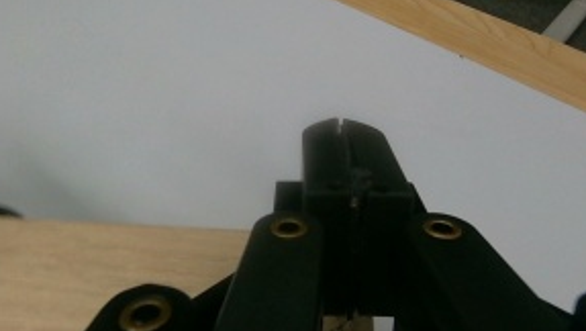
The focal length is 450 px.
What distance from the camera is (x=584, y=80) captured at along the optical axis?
33.8 cm

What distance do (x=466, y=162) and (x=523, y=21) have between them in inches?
53.36

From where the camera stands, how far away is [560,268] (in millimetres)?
224

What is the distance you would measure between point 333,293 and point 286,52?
0.266 m

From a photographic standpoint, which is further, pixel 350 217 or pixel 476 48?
pixel 476 48

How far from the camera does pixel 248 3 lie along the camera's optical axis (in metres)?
0.368

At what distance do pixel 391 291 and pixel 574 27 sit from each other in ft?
5.199

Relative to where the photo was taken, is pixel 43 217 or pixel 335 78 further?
pixel 335 78

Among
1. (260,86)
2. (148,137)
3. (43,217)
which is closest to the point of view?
(43,217)

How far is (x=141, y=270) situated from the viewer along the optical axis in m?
0.089

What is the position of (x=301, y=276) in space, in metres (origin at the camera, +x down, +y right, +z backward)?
(0.016, 0.001, -0.063)

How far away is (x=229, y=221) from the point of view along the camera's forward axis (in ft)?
0.793

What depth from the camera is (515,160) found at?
0.265m

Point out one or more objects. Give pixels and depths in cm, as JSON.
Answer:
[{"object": "bar", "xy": [47, 287], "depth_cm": 8.6}]

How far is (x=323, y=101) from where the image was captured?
0.296 m

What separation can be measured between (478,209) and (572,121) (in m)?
0.103

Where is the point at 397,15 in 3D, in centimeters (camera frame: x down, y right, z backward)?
(-13.5, 9.4, -39.1)

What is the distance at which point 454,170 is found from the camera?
261 millimetres
